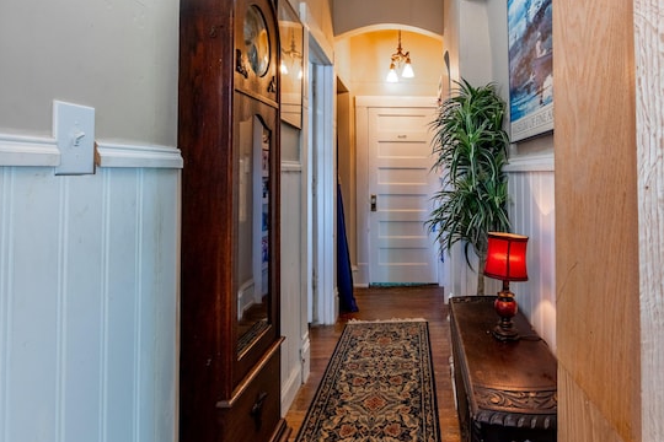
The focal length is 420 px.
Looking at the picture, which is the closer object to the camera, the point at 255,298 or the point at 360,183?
the point at 255,298

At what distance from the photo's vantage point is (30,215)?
2.46 feet

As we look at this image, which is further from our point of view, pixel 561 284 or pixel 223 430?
pixel 223 430

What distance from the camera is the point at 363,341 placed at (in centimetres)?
343

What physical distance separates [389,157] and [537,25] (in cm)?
413

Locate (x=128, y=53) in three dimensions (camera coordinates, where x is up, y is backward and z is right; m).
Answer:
(0.40, -1.04, -0.48)

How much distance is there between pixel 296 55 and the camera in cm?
252

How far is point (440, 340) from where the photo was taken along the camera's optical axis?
340 centimetres

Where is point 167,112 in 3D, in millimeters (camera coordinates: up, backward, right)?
(305, -1222, -460)

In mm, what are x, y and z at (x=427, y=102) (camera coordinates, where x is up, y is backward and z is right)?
(1562, -5580, 1262)

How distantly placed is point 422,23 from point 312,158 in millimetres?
1908

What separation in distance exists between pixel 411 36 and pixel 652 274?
5.70 metres

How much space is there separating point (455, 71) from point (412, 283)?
322cm

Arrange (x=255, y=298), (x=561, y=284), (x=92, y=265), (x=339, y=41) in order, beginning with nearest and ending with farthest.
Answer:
1. (x=561, y=284)
2. (x=92, y=265)
3. (x=255, y=298)
4. (x=339, y=41)

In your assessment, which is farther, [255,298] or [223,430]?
[255,298]

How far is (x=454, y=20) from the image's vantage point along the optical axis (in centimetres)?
309

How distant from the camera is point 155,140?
1.16 metres

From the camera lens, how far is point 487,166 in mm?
2194

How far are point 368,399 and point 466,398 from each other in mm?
1320

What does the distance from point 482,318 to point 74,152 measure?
5.18 feet

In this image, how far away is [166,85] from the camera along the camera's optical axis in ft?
3.98

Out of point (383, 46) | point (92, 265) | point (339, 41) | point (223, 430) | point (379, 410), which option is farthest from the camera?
point (383, 46)

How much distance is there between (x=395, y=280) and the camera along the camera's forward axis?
5.64 meters
